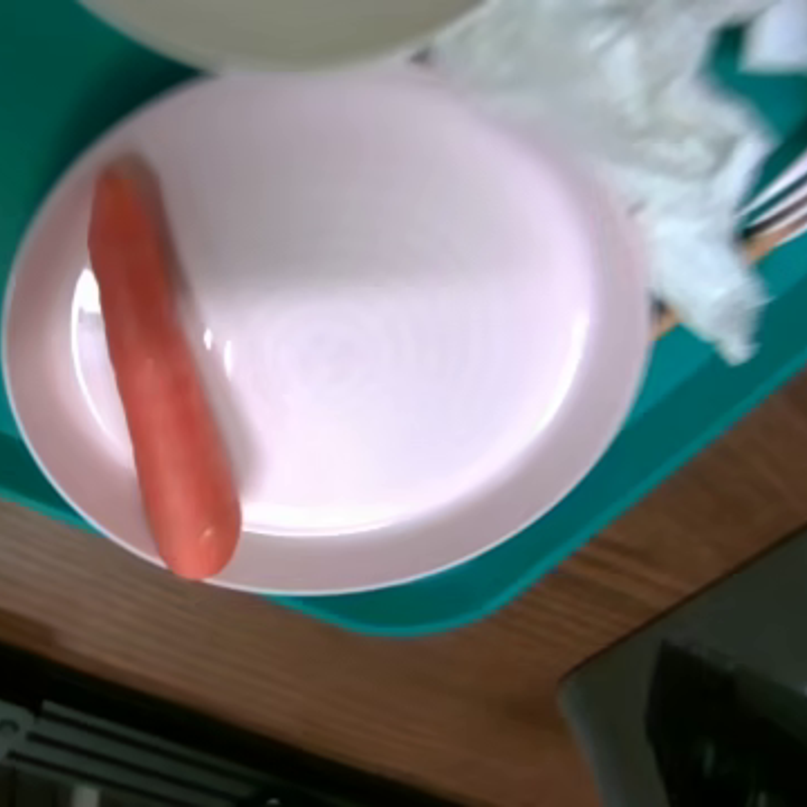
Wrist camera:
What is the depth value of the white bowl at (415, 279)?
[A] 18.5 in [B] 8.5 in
[B] 8.5 in

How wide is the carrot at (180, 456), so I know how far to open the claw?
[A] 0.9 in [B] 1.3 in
[A] 0.9 in

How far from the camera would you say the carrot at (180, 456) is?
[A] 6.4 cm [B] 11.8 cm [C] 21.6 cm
[C] 21.6 cm

